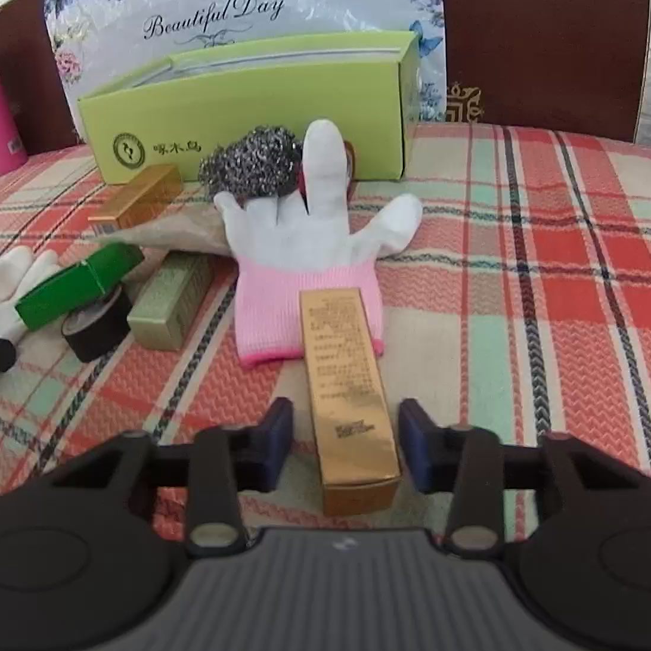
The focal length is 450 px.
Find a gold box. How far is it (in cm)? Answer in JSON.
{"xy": [349, 391], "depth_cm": 13.2}
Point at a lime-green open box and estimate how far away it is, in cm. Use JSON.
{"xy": [247, 99], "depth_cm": 28.0}
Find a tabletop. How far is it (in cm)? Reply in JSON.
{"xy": [581, 301], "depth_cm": 20.5}
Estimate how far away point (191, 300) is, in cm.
21.2
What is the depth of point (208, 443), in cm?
8.6
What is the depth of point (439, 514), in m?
0.13
